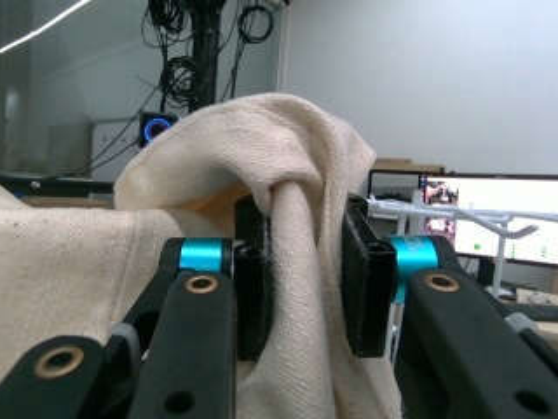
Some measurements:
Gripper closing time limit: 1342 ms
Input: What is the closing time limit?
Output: The gripper closing time limit is 1342 ms.
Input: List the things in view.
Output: In view are a black gripper with blue parts, a beige cloth, a white wire rack, monitors, a keyboard, black cables and a round device with a blue glowing ring.
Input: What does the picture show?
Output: A black two-fingered gripper pinches a fold of beige fabric in a room with monitors and hanging cables behind it.
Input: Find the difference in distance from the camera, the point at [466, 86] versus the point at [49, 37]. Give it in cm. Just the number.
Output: 46.1
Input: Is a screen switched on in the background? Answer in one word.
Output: Yes
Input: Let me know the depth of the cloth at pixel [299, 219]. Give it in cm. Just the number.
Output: 9.3
